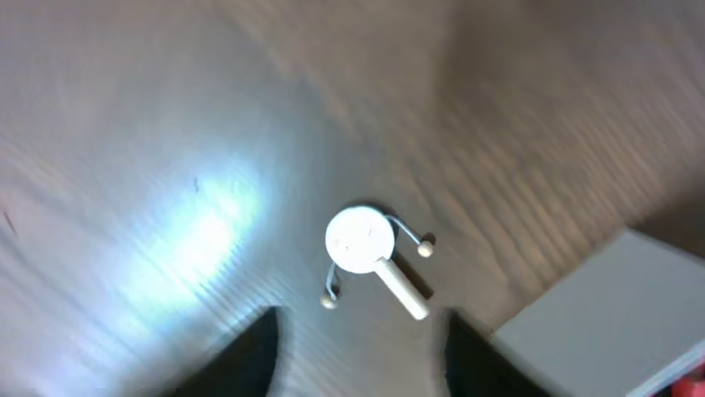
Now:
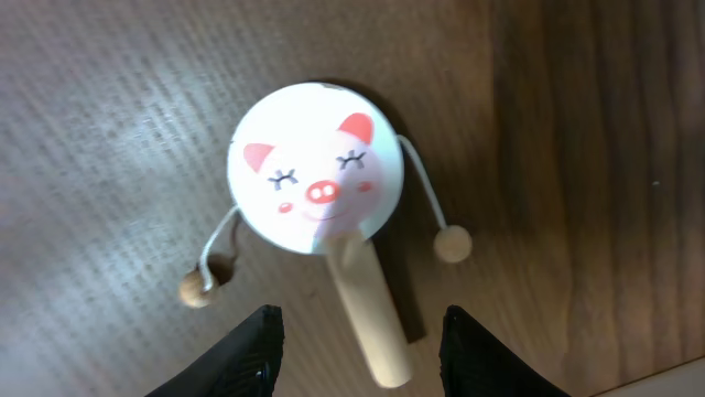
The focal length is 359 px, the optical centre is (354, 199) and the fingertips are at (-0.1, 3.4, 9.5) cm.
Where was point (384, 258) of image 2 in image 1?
[400, 264]
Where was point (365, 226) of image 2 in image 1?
[385, 255]
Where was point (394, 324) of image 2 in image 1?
[414, 292]
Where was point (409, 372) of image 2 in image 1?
[427, 311]
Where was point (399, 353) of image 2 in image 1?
[420, 304]
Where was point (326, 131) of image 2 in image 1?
[357, 226]
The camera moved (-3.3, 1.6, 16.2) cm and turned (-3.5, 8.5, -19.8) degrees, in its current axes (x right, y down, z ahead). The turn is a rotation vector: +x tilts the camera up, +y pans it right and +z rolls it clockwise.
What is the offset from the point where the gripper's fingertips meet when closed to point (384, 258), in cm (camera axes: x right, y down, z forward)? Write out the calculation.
Match in image 1: (400, 264)
Lens distortion: small
With the camera's turn undone = (400, 264) rotated by (3.5, -8.5, 19.8) degrees = (327, 244)
Parallax in x = 327 - 384 = -57 px
Pixels from centre = 327 - 354 = -27 px
Depth = (focal length * move right - pixels from centre * move ahead) / parallax = (359 * (-3.3) - (-27) * 16.2) / (-57) = (-1184.7 - (-437.4)) / (-57) = -747.3 / (-57) = 13.1 cm
Right of the camera = (x - centre x) * depth / focal length = (384 - 354) * 13.1 / 359 = 1.1 cm
Down from the camera = (y - centre y) * depth / focal length = (258 - 199) * 13.1 / 359 = 2.2 cm
From the fingertips = (right, down, depth) - fingertips = (1.1, 2.2, 13.1) - (-0.1, 3.4, 9.5) = (1.2, -1.2, 3.6) cm
Between the fingers? no
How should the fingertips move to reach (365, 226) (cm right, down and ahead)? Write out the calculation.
Match in image 1: (385, 255)
Lens distortion: small
With the camera's turn undone = (385, 255) rotated by (3.5, -8.5, 19.8) degrees = (316, 231)
Parallax in x = 316 - 365 = -49 px
Pixels from centre = 316 - 354 = -38 px
Depth = (focal length * move right - pixels from centre * move ahead) / parallax = (359 * (-3.3) - (-38) * 16.2) / (-49) = (-1184.7 - (-615.6)) / (-49) = -569.1 / (-49) = 11.6 cm
Right of the camera = (x - centre x) * depth / focal length = (365 - 354) * 11.6 / 359 = 0.4 cm
Down from the camera = (y - centre y) * depth / focal length = (226 - 199) * 11.6 / 359 = 0.9 cm
From the fingertips = (right, down, depth) - fingertips = (0.4, 0.9, 11.6) - (-0.1, 3.4, 9.5) = (0.5, -2.5, 2.1) cm
Between the fingers? no
